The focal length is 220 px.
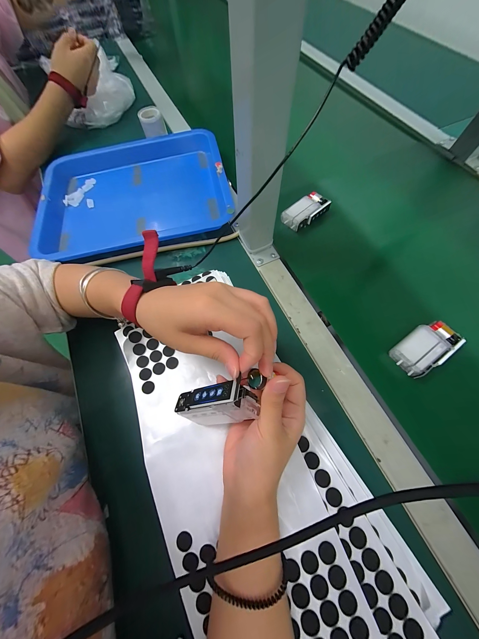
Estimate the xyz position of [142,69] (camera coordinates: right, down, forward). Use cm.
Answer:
(-26.6, -68.3, 59.9)

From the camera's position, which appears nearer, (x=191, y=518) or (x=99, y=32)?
(x=191, y=518)

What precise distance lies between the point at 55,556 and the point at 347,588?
0.235 metres

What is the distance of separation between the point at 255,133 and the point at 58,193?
1.331 feet

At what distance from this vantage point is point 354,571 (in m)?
0.188

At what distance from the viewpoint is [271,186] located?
0.252 m

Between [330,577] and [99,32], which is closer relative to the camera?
[330,577]

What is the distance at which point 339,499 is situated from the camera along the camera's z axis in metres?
0.207

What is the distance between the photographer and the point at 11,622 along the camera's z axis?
134mm

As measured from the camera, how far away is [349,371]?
276 mm

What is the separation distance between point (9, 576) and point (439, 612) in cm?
32.9

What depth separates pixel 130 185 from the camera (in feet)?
1.473

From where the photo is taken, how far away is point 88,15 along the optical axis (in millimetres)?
656

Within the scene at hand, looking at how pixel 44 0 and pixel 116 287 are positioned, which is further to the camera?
pixel 44 0

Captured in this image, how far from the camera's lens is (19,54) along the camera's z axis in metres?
0.652

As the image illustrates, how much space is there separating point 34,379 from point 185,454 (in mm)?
193

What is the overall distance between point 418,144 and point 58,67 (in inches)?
30.52

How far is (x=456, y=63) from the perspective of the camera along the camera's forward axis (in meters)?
0.489

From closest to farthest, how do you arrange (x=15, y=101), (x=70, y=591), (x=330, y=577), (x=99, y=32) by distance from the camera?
1. (x=70, y=591)
2. (x=330, y=577)
3. (x=15, y=101)
4. (x=99, y=32)

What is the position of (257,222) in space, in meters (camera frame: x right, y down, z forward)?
(0.025, -0.133, 0.301)

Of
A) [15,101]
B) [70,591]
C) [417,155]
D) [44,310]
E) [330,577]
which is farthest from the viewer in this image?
[15,101]

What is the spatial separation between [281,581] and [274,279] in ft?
1.009

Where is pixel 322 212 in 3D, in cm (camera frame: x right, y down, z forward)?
(14.1, -18.2, 37.3)
